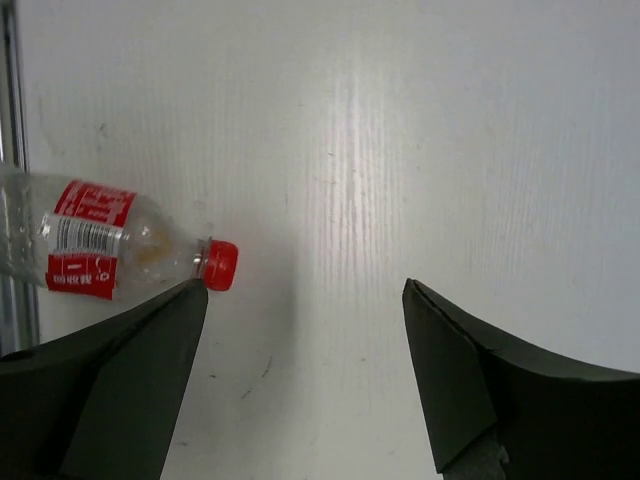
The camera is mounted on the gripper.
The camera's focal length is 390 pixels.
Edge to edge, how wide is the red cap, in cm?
The width across the red cap works out to 1.7 centimeters.
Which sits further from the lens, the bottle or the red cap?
Of the red cap and the bottle, the more distant from the viewpoint is the red cap.
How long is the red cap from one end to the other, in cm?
The longest measurement of the red cap is around 2.9 centimeters.
